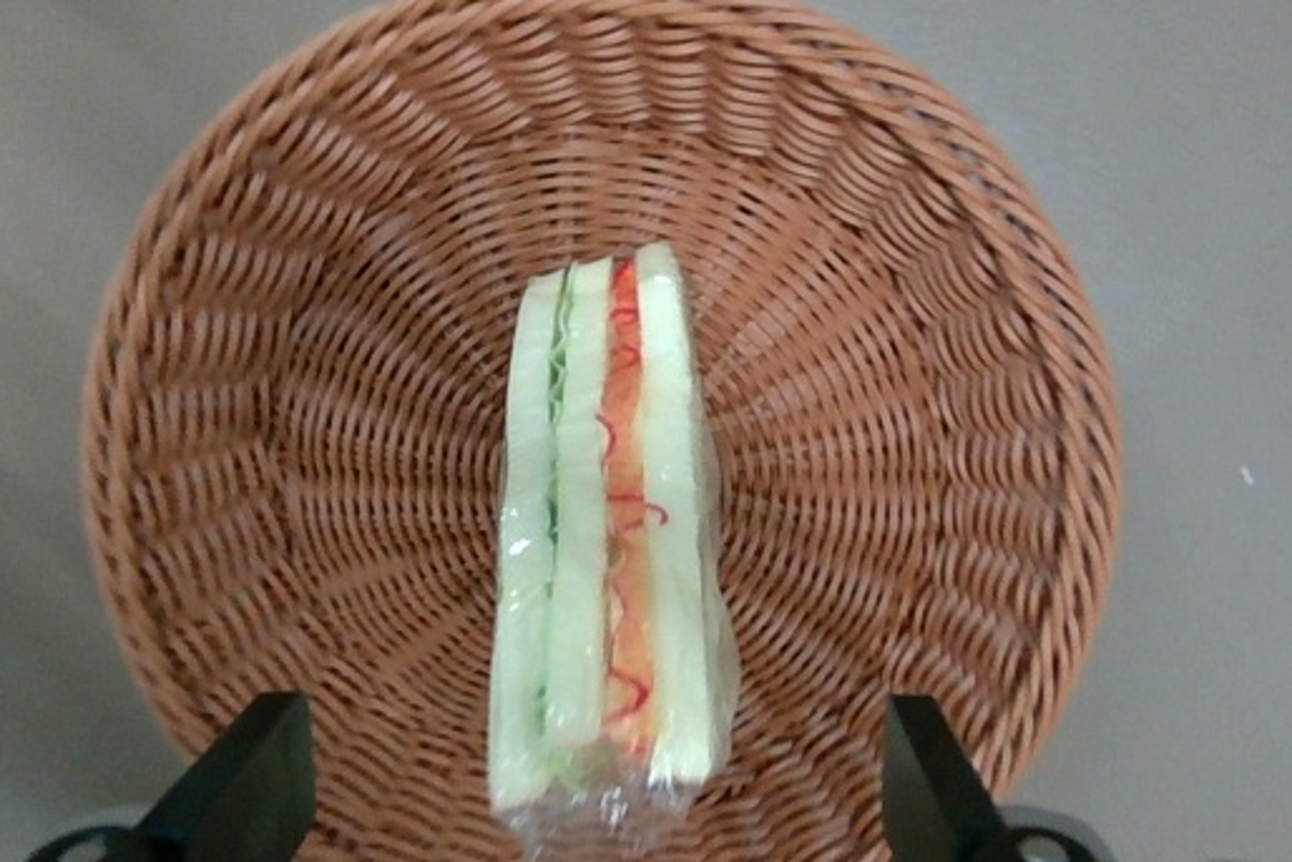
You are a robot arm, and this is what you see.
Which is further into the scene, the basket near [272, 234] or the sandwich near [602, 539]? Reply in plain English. It would be the basket.
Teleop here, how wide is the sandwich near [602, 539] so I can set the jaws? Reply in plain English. I'd estimate 2.0 inches.
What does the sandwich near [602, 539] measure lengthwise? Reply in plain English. It measures roughly 6.0 inches.
